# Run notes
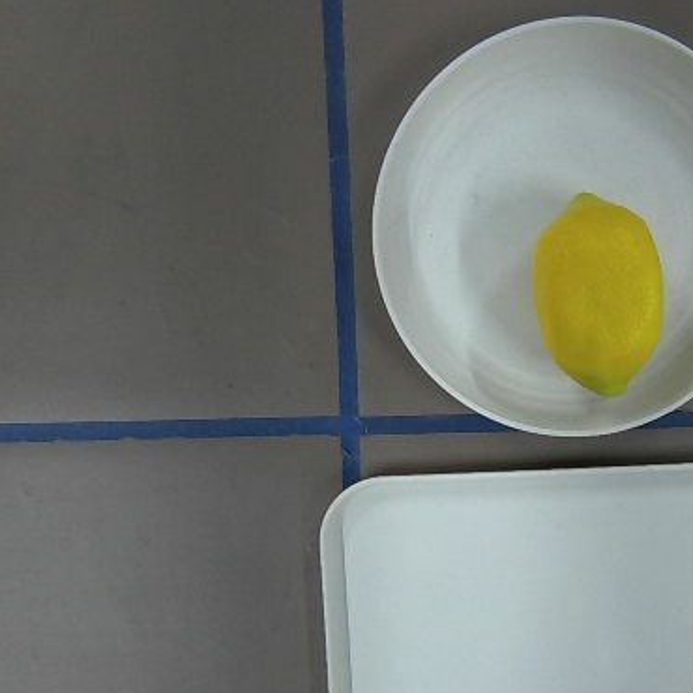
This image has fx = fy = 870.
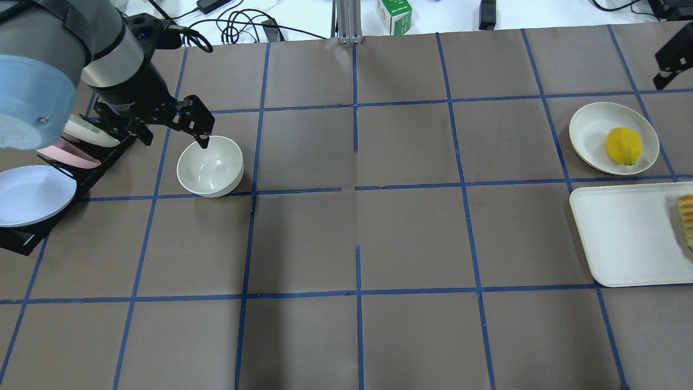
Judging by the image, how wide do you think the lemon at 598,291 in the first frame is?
About 5.9cm

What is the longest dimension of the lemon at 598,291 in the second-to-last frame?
About 9.1cm

